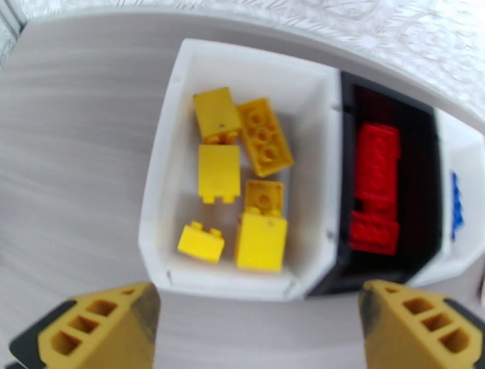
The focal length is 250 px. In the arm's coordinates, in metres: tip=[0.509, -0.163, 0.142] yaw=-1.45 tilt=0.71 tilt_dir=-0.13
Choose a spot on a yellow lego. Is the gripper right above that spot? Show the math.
Yellow lego: pixel (216, 111)
Spot straight below the gripper: (230, 267)
Error right in the picture ~ -0.014 m
Error up in the picture ~ 0.122 m
Picture right, in the arm's axes = (cos(yaw), sin(yaw)) = (cos(-1.45), sin(-1.45)) = (0.121, -0.993)
Picture up, in the arm's axes = (-sin(yaw), cos(yaw)) = (0.993, 0.121)
Move = error right * picture right + error up * picture up = -0.014 * (0.121, -0.993) + 0.122 * (0.993, 0.121) = (0.119, 0.029) m
New position = tip + move = (0.509, -0.163) + (0.119, 0.029) = (0.628, -0.134) m
Length of the move = sqrt(0.119**2 + 0.029**2) = 0.122 m
Lined up (within 0.02 m)? 0.122 >= 0.02, so no
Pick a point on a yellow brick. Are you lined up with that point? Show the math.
Yellow brick: pixel (219, 167)
Spot straight below the gripper: (230, 267)
Error right in the picture ~ -0.009 m
Error up in the picture ~ 0.076 m
Picture right, in the arm's axes = (cos(yaw), sin(yaw)) = (cos(-1.45), sin(-1.45)) = (0.121, -0.993)
Picture up, in the arm's axes = (-sin(yaw), cos(yaw)) = (0.993, 0.121)
Move = error right * picture right + error up * picture up = -0.009 * (0.121, -0.993) + 0.076 * (0.993, 0.121) = (0.074, 0.018) m
New position = tip + move = (0.509, -0.163) + (0.074, 0.018) = (0.583, -0.145) m
Length of the move = sqrt(0.074**2 + 0.018**2) = 0.076 m
Lined up (within 0.02 m)? 0.076 >= 0.02, so no
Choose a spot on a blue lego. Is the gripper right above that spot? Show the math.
Blue lego: pixel (457, 204)
Spot straight below the gripper: (230, 267)
Error right in the picture ~ 0.233 m
Error up in the picture ~ 0.040 m
Picture right, in the arm's axes = (cos(yaw), sin(yaw)) = (cos(-1.45), sin(-1.45)) = (0.121, -0.993)
Picture up, in the arm's axes = (-sin(yaw), cos(yaw)) = (0.993, 0.121)
Move = error right * picture right + error up * picture up = 0.233 * (0.121, -0.993) + 0.040 * (0.993, 0.121) = (0.068, -0.227) m
New position = tip + move = (0.509, -0.163) + (0.068, -0.227) = (0.577, -0.390) m
Length of the move = sqrt(0.068**2 + (-0.227)**2) = 0.237 m
Lined up (within 0.02 m)? 0.237 >= 0.02, so no
